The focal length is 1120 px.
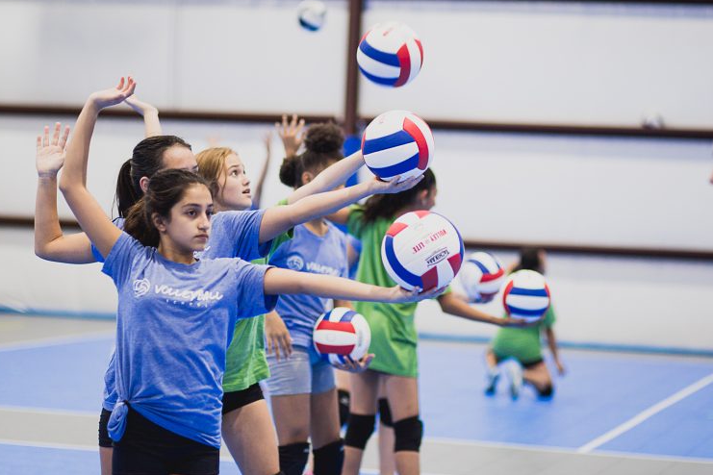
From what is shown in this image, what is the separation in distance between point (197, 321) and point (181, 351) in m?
0.11

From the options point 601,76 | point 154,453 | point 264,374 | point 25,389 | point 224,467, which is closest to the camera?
point 154,453

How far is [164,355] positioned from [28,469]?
14.3ft

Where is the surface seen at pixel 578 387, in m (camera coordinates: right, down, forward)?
(2.51, 1.70, 12.69)

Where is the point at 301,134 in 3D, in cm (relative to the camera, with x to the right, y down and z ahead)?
(-27, -52, 560)

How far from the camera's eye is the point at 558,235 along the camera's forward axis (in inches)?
680

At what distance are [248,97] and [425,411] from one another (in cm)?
879

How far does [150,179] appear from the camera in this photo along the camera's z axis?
12.6 feet

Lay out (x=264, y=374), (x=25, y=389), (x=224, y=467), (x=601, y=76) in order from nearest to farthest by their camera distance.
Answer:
(x=264, y=374) → (x=224, y=467) → (x=25, y=389) → (x=601, y=76)

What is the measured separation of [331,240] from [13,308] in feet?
47.4

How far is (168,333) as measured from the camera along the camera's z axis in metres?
3.61

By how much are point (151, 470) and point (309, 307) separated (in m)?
2.13

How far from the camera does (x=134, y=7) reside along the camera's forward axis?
18375mm

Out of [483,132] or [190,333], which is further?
[483,132]

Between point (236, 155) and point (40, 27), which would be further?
point (40, 27)

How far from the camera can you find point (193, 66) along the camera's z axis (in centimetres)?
1823

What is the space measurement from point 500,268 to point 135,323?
3504 millimetres

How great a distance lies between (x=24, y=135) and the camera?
1852 cm

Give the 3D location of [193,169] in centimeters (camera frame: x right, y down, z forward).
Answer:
(-62, -26, 428)

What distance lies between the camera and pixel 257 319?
4.78 metres

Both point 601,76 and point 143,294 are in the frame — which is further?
point 601,76

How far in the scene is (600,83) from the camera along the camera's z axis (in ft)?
56.0

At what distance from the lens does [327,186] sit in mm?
4279
